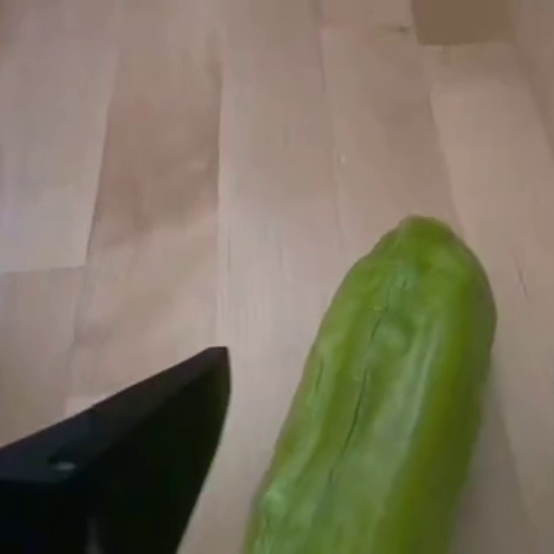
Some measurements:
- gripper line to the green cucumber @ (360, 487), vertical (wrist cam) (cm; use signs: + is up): -2.3
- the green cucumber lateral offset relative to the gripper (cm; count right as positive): -0.9
